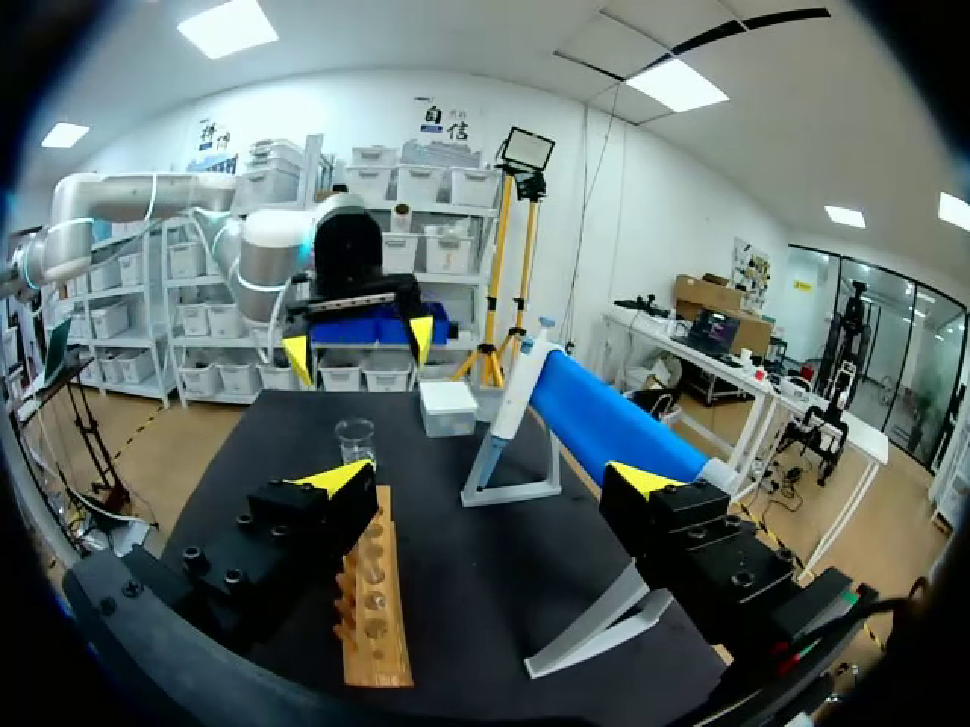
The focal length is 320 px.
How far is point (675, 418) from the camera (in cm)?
200.8
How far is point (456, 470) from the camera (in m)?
0.53
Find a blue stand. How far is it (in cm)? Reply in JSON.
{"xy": [614, 426], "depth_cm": 23.1}
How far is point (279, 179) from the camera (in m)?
1.41
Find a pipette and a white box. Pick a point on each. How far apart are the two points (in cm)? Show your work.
Pipette: pixel (514, 397), depth ≈ 34.8 cm
White box: pixel (450, 406), depth ≈ 62.3 cm
Difference in the image plane ≈ 12.0 cm
Depth difference = 62.3 - 34.8 = 27.5 cm
Total distance = sqrt(difference in the image plane^2 + depth difference^2) = sqrt(12.0^2 + 27.5^2) = 30.0 cm
